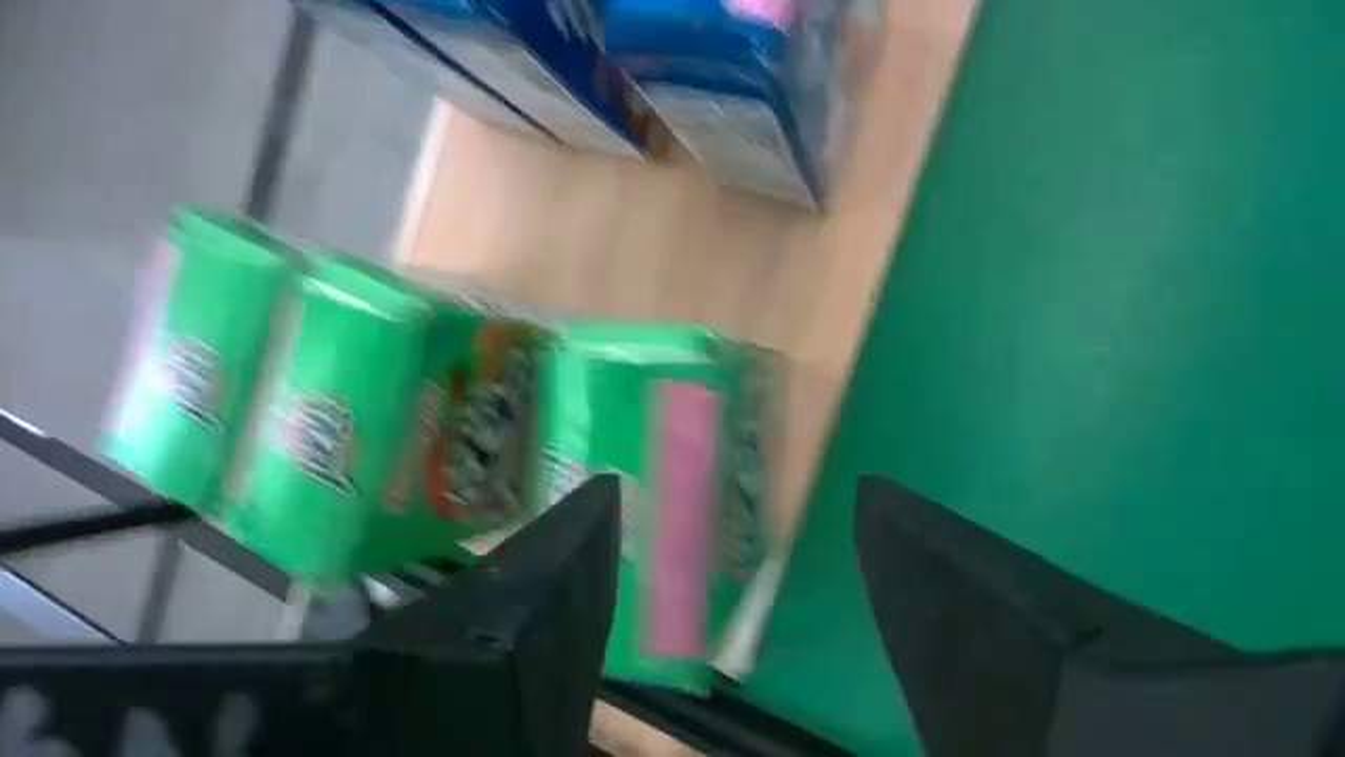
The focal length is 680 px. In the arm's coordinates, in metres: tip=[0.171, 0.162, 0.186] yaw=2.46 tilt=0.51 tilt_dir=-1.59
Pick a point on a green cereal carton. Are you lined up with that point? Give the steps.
Green cereal carton: pixel (656, 387)
Going straight down, the gripper lands at: (851, 450)
Error right in the image: about -0.022 m
Error up in the image: about 0.019 m
Image right, in the arm's axes = (cos(yaw), sin(yaw)) = (cos(2.46), sin(2.46)) = (-0.777, 0.630)
Image up, in the arm's axes = (-sin(yaw), cos(yaw)) = (-0.630, -0.777)
Move = error right * image right + error up * image up = -0.022 * (-0.777, 0.630) + 0.019 * (-0.630, -0.777) = (0.005, -0.029) m
Target = tip + move = (0.171, 0.162) + (0.005, -0.029) = (0.176, 0.133) m
Distance to move = sqrt(0.005^2 + (-0.029)^2) = 0.029 m
Lined up (within 0.02 m)? 0.029 >= 0.02, so no
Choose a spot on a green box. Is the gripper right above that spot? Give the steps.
Green box: pixel (217, 282)
Going straight down, the gripper lands at: (851, 450)
Error right in the image: about -0.135 m
Error up in the image: about 0.047 m
Image right, in the arm's axes = (cos(yaw), sin(yaw)) = (cos(2.46), sin(2.46)) = (-0.777, 0.630)
Image up, in the arm's axes = (-sin(yaw), cos(yaw)) = (-0.630, -0.777)
Move = error right * image right + error up * image up = -0.135 * (-0.777, 0.630) + 0.047 * (-0.630, -0.777) = (0.075, -0.122) m
Target = tip + move = (0.171, 0.162) + (0.075, -0.122) = (0.246, 0.040) m
Distance to move = sqrt(0.075^2 + (-0.122)^2) = 0.143 m
Lined up (within 0.02 m)? 0.143 >= 0.02, so no
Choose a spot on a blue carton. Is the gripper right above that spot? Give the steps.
Blue carton: pixel (520, 43)
Going straight down, the gripper lands at: (851, 450)
Error right in the image: about -0.062 m
Error up in the image: about 0.105 m
Image right, in the arm's axes = (cos(yaw), sin(yaw)) = (cos(2.46), sin(2.46)) = (-0.777, 0.630)
Image up, in the arm's axes = (-sin(yaw), cos(yaw)) = (-0.630, -0.777)
Move = error right * image right + error up * image up = -0.062 * (-0.777, 0.630) + 0.105 * (-0.630, -0.777) = (-0.018, -0.121) m
Target = tip + move = (0.171, 0.162) + (-0.018, -0.121) = (0.153, 0.041) m
Distance to move = sqrt((-0.018)^2 + (-0.121)^2) = 0.122 m
Lined up (within 0.02 m)? 0.122 >= 0.02, so no
